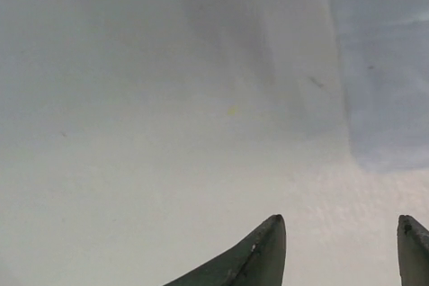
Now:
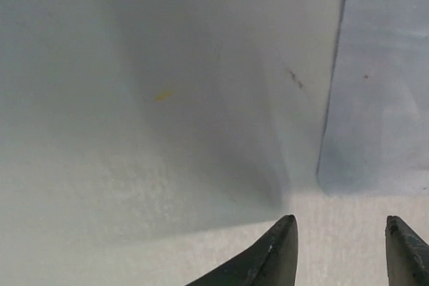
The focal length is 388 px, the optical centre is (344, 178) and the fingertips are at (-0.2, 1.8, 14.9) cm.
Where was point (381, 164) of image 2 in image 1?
[408, 139]
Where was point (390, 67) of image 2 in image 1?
[390, 55]
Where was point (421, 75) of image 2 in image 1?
[422, 56]
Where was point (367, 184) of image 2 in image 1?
[400, 159]
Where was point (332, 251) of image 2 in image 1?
[385, 222]
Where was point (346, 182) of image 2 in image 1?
[380, 158]
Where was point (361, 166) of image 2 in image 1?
[389, 143]
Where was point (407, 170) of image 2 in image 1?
out of view
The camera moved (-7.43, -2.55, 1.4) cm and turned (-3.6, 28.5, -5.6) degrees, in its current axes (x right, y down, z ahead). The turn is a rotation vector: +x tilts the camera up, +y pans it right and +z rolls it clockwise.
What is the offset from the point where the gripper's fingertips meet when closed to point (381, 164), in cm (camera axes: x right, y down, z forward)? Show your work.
Same point in image 1: (408, 139)
Lens distortion: small
Corrected for the turn = (408, 139) rotated by (3.6, -28.5, 5.6) degrees = (214, 108)
Shift in x = 214 − 381 = -167 px
Pixels from centre = 214 − 344 = -130 px
Depth = (focal length × move right − pixels from centre × move ahead) ÷ shift = (388 × (-7.43) − (-130) × 1.4) ÷ (-167) = (-2882.84 − (-182)) ÷ (-167) = -2700.84 ÷ (-167) = 16.2 cm
Right of the camera = (x − centre x) × depth ÷ focal length = (381 − 344) × 16.2 ÷ 388 = 1.5 cm
Down from the camera = (y − centre y) × depth ÷ focal length = (164 − 178) × 16.2 ÷ 388 = -0.6 cm
From the fingertips = (right, down, depth) − fingertips = (1.5, -0.6, 16.2) − (-0.2, 1.8, 14.9) = (1.7, -2.4, 1.3) cm
Is that point where the fingertips would close? no
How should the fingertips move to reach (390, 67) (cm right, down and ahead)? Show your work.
Same point in image 1: (390, 55)
Lens distortion: small
Corrected for the turn = (390, 55) rotated by (3.6, -28.5, 5.6) degrees = (203, 14)
Shift in x = 203 − 390 = -187 px
Pixels from centre = 203 − 344 = -141 px
Depth = (focal length × move right − pixels from centre × move ahead) ÷ shift = (388 × (-7.43) − (-141) × 1.4) ÷ (-187) = (-2882.84 − (-197.4)) ÷ (-187) = -2685.44 ÷ (-187) = 14.4 cm
Right of the camera = (x − centre x) × depth ÷ focal length = (390 − 344) × 14.4 ÷ 388 = 1.7 cm
Down from the camera = (y − centre y) × depth ÷ focal length = (67 − 178) × 14.4 ÷ 388 = -4.1 cm
From the fingertips = (right, down, depth) − fingertips = (1.7, -4.1, 14.4) − (-0.2, 1.8, 14.9) = (1.9, -5.9, -0.5) cm
Is that point where the fingertips would close? no
